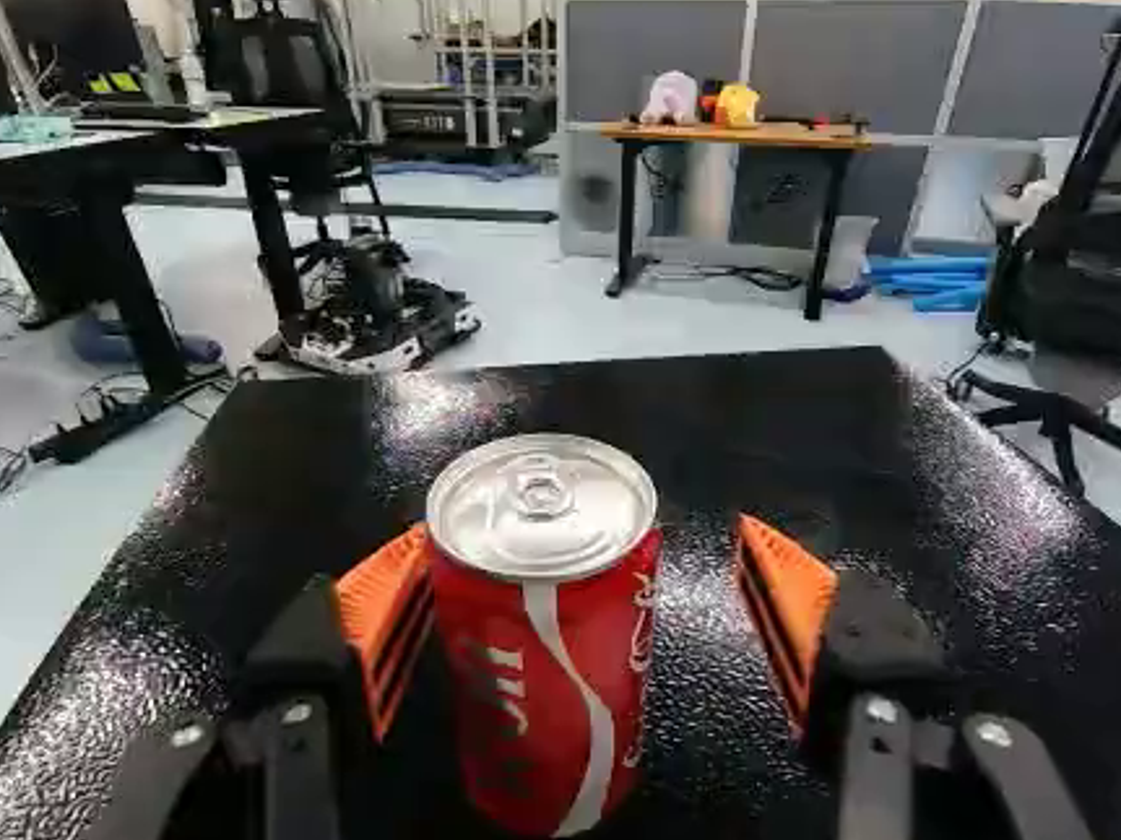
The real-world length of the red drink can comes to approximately 4.5 inches.
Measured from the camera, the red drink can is 5.4 inches away.
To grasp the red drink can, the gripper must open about 2.0 inches.
